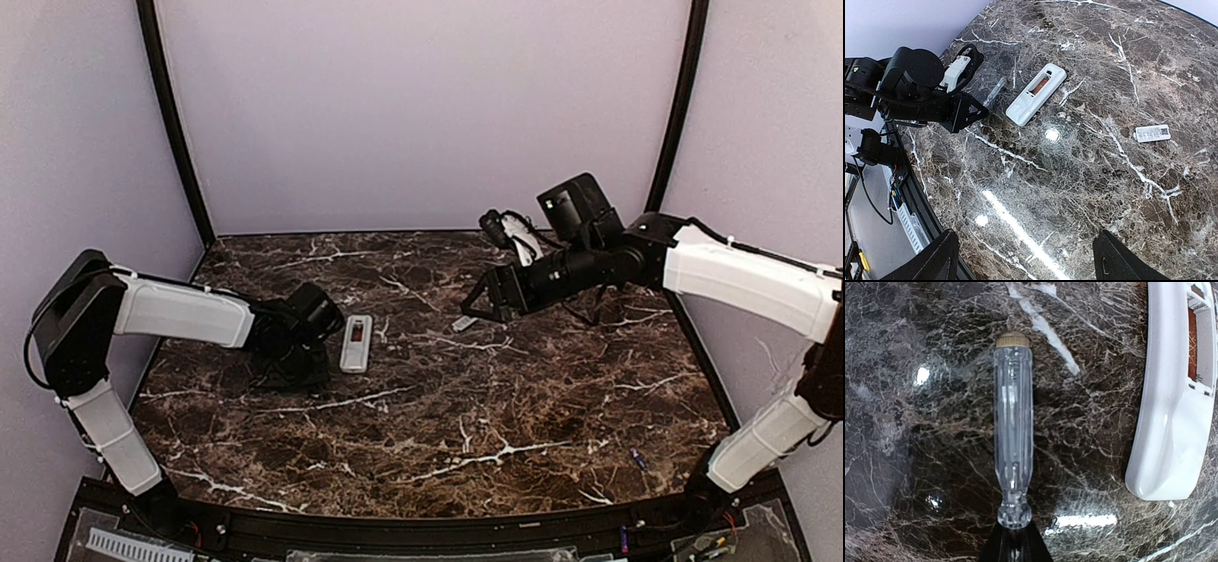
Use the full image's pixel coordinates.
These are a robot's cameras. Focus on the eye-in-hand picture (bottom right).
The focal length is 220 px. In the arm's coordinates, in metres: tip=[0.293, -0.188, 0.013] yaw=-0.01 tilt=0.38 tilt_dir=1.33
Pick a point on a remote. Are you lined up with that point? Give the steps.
Remote: pixel (1174, 388)
Going straight down, the gripper lands at: (1015, 529)
Error right in the image ≈ 0.069 m
Error up in the image ≈ 0.065 m
Image right, in the arm's axes = (cos(yaw), sin(yaw)) = (cos(-0.01), sin(-0.01)) = (1.000, -0.010)
Image up, in the arm's axes = (-sin(yaw), cos(yaw)) = (0.010, 1.000)
Move = error right · image right + error up · image up = 0.069 · (1.000, -0.010) + 0.065 · (0.010, 1.000) = (0.070, 0.064) m
Target = tip + move = (0.293, -0.188) + (0.070, 0.064) = (0.363, -0.124) m
Distance to move = √(0.070² + 0.064²) = 0.095 m
Lined up (within 0.02 m)? 0.095 ≥ 0.02, so no
